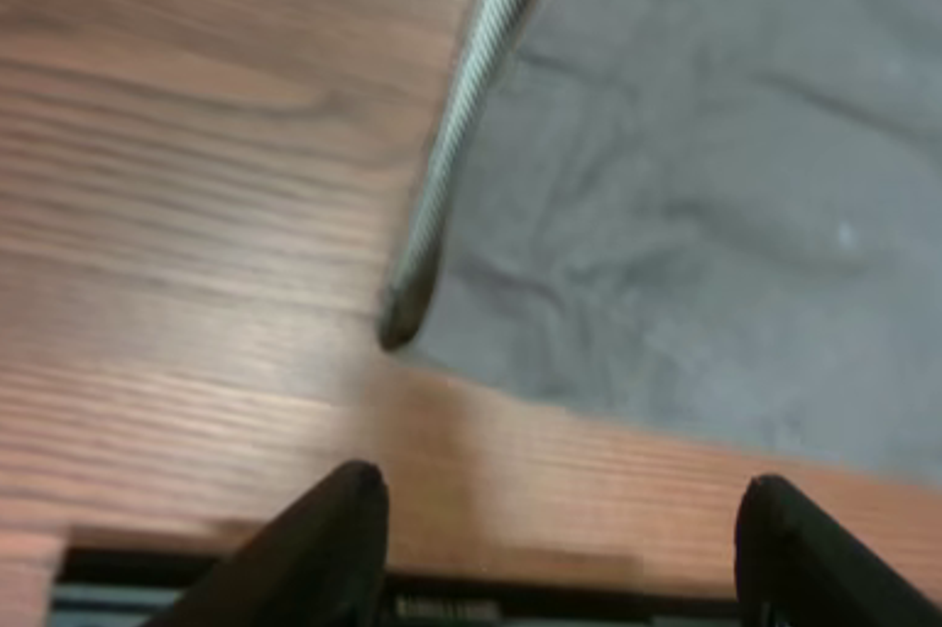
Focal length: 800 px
1. How far is the grey cloth at [899, 209] beyond where the jaws currently end, along the gripper axis? I need it in mm.
227 millimetres
2. Is the grey cloth at [899, 209] right of the gripper or left of it?
right
